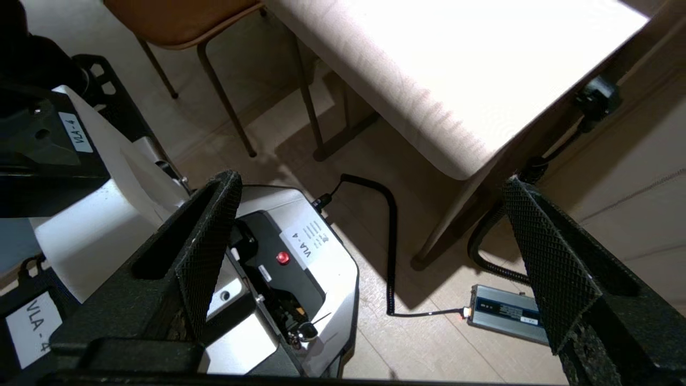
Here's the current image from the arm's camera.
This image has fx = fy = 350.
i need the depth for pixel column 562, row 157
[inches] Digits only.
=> 30
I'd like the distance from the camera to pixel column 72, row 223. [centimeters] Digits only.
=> 22
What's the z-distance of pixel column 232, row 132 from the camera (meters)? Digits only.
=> 1.23
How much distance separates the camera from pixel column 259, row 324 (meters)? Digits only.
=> 0.40
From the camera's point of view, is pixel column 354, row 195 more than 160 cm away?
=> no
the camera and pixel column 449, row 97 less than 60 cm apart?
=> yes
